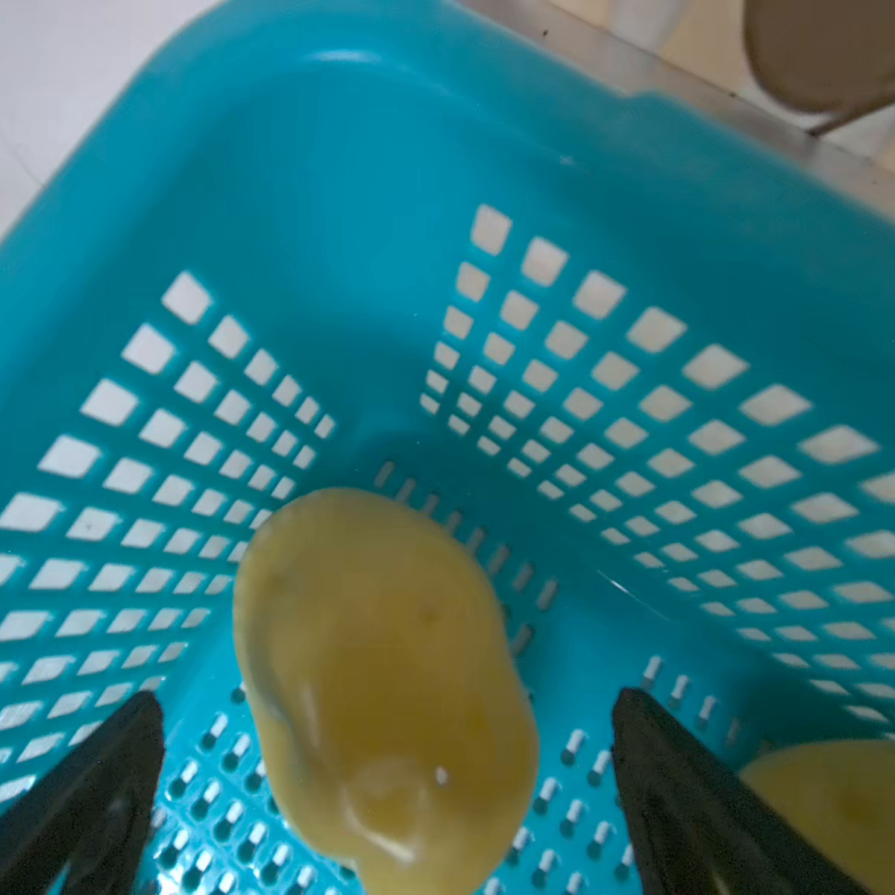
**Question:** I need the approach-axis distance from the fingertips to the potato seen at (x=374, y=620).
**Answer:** About 2.0 cm.

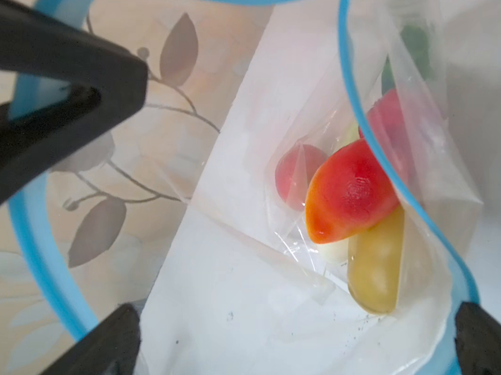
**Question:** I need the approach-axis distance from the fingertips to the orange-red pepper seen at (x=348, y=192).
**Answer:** About 10.7 cm.

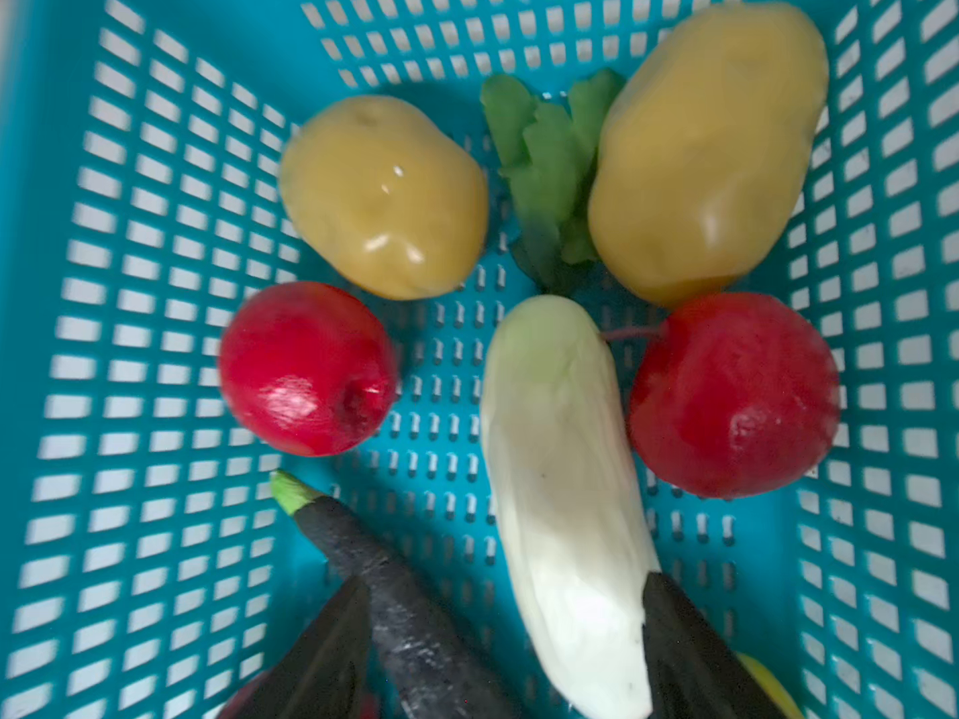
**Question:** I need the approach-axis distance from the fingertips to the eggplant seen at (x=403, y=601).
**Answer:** About 4.5 cm.

